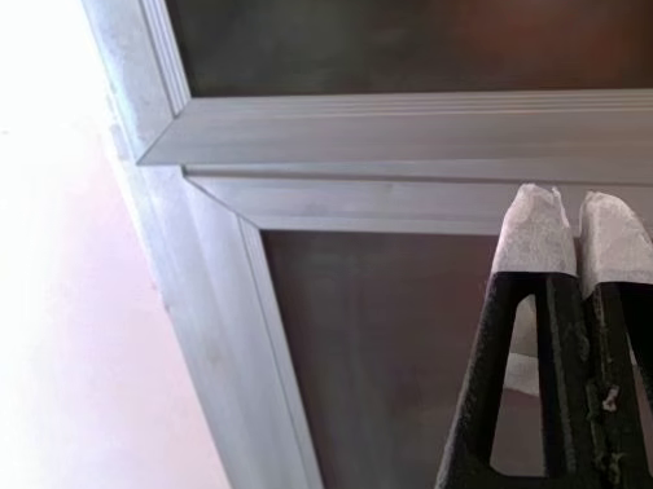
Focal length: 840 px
Out of the surface at (60, 445) and the surface at (299, 465), which one is the farther away?
surface at (60, 445)

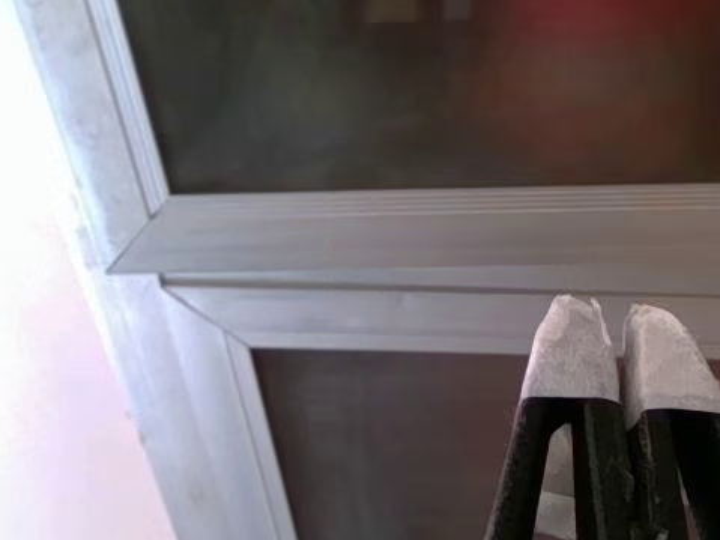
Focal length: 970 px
Out of the surface at (346, 122) and the surface at (211, 467), which one is the farther away?
surface at (211, 467)

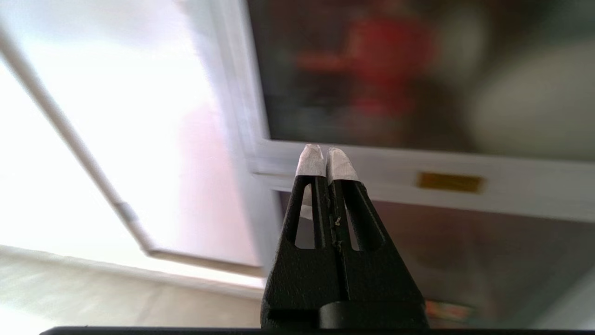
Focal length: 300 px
Out of the surface at (110, 278) and the surface at (69, 41), which one is the farther away?
surface at (110, 278)

